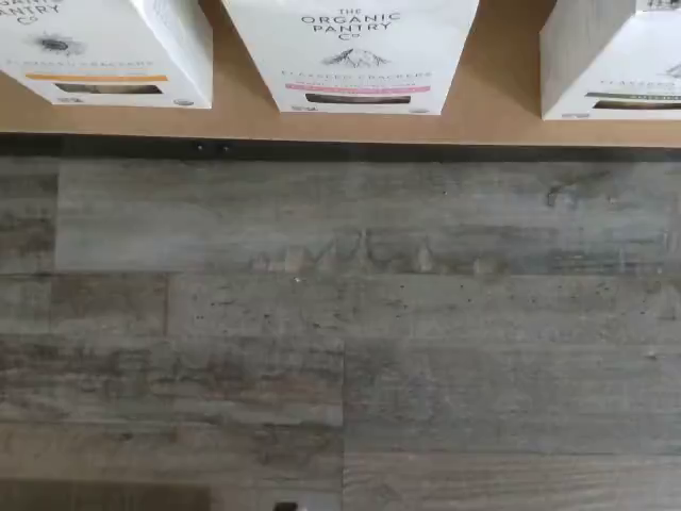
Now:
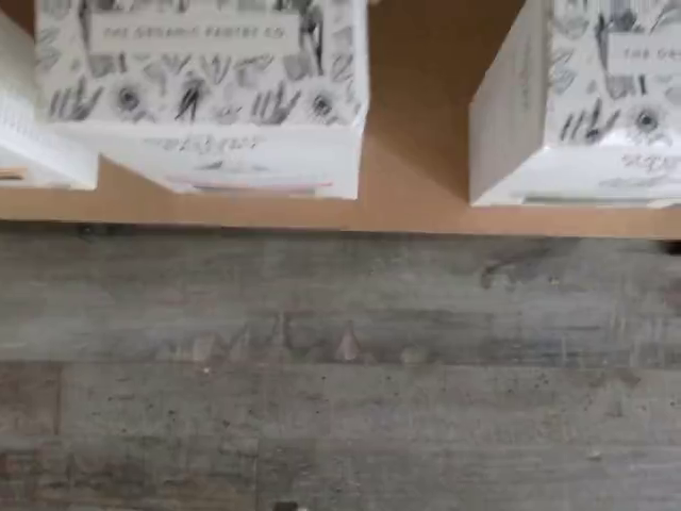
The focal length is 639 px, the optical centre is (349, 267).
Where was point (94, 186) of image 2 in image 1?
[210, 106]
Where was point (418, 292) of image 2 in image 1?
[488, 210]
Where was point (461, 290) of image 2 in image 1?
[527, 207]
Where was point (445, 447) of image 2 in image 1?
[513, 348]
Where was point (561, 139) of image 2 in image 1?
[649, 6]
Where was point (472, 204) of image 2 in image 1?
[545, 118]
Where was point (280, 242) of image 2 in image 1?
[362, 166]
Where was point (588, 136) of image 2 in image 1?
[672, 3]
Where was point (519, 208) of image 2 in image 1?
[587, 119]
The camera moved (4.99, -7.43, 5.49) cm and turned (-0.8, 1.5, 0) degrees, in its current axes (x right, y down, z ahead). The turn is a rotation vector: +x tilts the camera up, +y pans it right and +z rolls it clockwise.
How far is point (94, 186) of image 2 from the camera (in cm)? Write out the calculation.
Same point in image 1: (210, 106)
Lens distortion: small
Corrected for the turn = (210, 106) rotated by (0.8, -1.5, 0) degrees = (192, 95)
Shift in x = 192 − 94 = 98 px
Pixels from centre = 192 − 349 = -157 px
Depth = (focal length × move right − pixels from centre × move ahead) / shift = (639 × 4.99 − (-157) × 5.49) / 98 = (3188.61 − (-861.93)) / 98 = 4050.54 / 98 = 41.3 cm
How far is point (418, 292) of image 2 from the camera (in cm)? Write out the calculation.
Same point in image 1: (488, 210)
Lens distortion: small
Corrected for the turn = (488, 210) rotated by (0.8, -1.5, 0) degrees = (471, 201)
Shift in y = 201 − 292 = -91 px
Pixels from centre = 201 − 267 = -66 px
Depth = (focal length × move down − pixels from centre × move ahead) / shift = (639 × (-7.43) − (-66) × 5.49) / (-91) = (-4747.77 − (-362.34)) / (-91) = -4385.43 / (-91) = 48.2 cm
